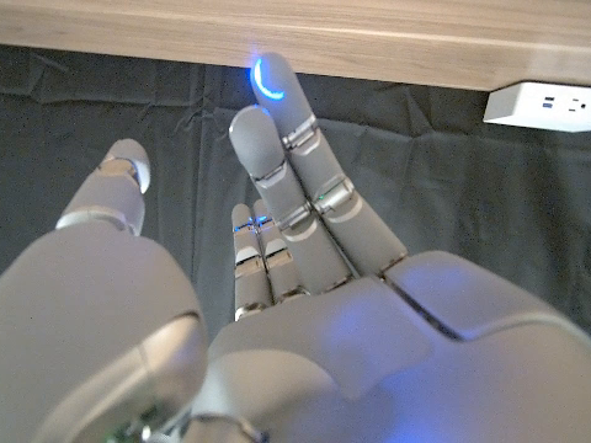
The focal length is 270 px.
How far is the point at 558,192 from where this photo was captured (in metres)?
0.533

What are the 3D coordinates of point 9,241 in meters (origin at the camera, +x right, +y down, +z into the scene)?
(-0.735, 0.048, 0.604)

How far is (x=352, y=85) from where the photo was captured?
1.642 feet

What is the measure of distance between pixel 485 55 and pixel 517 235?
0.315 metres

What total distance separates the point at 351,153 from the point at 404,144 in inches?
3.49

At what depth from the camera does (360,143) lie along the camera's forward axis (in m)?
0.514

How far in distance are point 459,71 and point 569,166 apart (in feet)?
0.861

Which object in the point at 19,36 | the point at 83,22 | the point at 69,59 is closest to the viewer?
the point at 83,22

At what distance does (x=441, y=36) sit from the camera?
0.334 metres

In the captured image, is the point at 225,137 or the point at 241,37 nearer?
the point at 241,37

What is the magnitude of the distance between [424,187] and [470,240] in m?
0.125

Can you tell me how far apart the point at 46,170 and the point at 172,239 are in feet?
1.117

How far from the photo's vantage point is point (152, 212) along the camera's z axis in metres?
0.567

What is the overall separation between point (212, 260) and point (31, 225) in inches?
18.71

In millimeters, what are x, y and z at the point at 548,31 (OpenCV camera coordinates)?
(242, -169, 309)

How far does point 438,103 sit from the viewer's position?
50.4cm

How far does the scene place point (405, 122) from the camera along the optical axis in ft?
1.667

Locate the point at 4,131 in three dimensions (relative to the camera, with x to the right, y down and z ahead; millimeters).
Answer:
(-679, -195, 552)

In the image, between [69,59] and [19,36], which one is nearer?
[19,36]

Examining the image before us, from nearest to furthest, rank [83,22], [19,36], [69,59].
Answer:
[83,22], [19,36], [69,59]

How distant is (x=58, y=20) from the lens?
1.186 ft

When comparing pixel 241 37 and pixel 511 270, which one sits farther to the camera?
pixel 511 270

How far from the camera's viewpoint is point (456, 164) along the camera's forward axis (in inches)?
20.50
